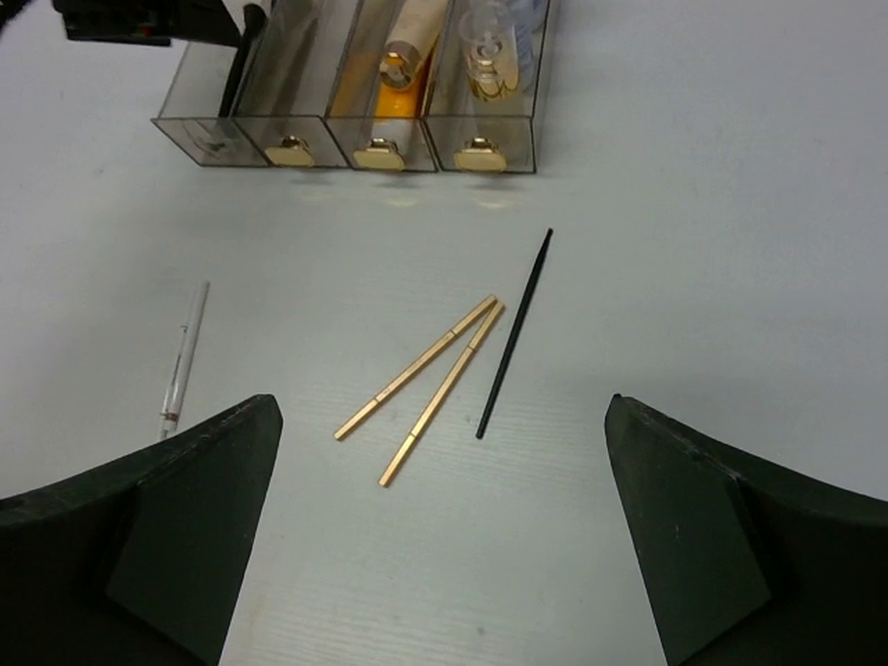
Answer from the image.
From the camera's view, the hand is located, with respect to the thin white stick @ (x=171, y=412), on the right.
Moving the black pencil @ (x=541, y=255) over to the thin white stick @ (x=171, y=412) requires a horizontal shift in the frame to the left.
